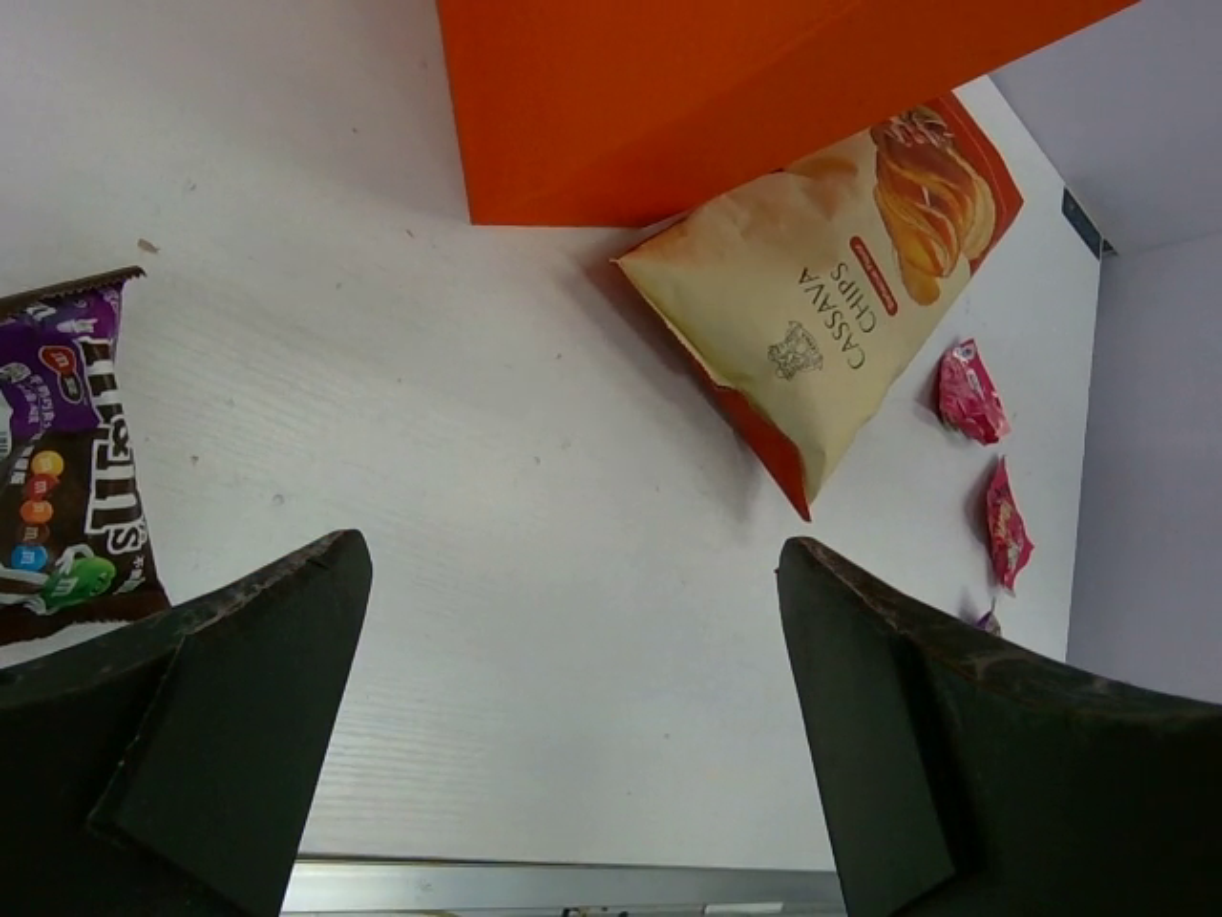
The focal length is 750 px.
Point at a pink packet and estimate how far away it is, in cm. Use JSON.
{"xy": [969, 402], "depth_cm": 60.2}
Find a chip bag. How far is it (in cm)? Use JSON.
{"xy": [808, 281], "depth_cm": 38.5}
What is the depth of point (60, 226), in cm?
25.9
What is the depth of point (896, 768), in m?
0.091
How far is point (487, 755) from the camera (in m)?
0.353
